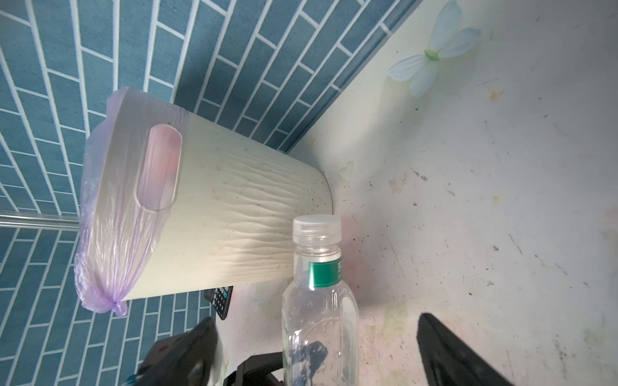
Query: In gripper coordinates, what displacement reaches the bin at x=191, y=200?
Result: left: 135 mm, down: 21 mm, forward: 159 mm
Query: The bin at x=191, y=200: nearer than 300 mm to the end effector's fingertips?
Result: yes
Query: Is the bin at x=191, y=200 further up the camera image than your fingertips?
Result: yes
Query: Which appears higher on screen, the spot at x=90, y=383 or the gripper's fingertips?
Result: the gripper's fingertips
